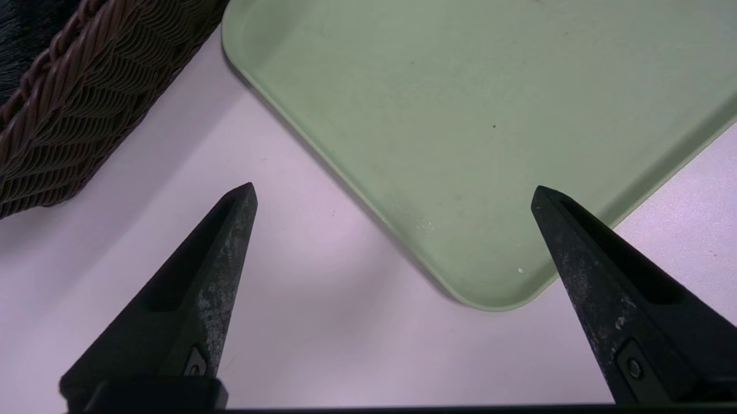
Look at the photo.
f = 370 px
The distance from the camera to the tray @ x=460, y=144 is 22.8 centimeters.
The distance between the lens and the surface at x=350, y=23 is 24.2 centimeters.
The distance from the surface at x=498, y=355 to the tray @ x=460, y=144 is 13.0 centimeters.
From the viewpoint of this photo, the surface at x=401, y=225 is 23.4 centimeters away.
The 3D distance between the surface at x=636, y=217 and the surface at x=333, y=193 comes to 18.0 centimeters.
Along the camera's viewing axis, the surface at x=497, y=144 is 22.4 centimeters out.
